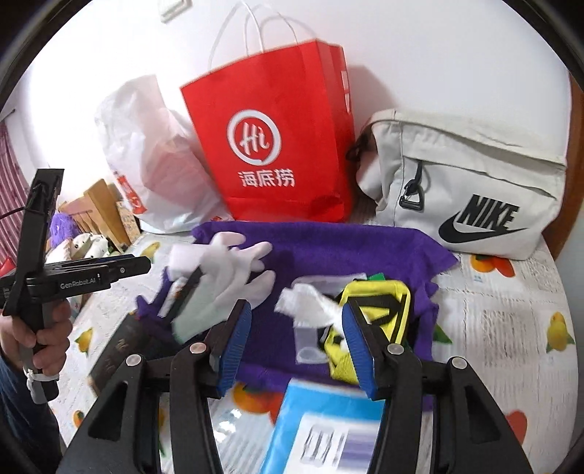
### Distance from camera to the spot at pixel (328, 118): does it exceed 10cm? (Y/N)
Y

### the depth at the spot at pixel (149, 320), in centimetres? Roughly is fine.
23

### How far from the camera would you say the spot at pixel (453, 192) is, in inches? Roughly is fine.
8

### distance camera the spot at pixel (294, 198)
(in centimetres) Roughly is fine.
33

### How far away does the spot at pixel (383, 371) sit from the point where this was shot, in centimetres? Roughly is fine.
7

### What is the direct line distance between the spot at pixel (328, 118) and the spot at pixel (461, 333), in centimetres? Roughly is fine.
29

